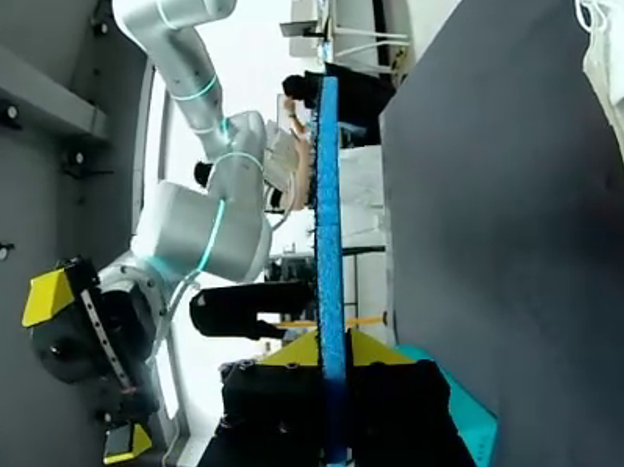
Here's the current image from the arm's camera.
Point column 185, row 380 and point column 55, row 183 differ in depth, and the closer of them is point column 55, row 183.
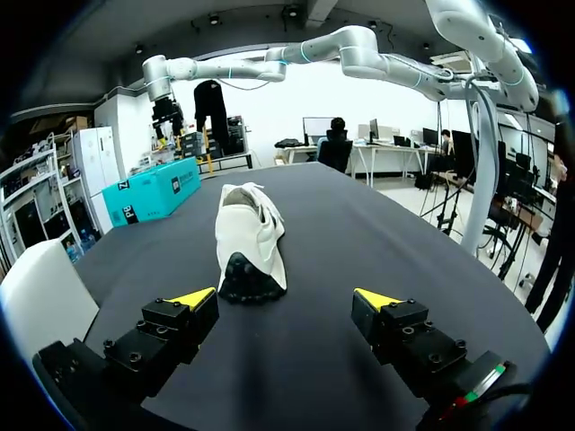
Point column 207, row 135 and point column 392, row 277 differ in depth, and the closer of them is point column 392, row 277.
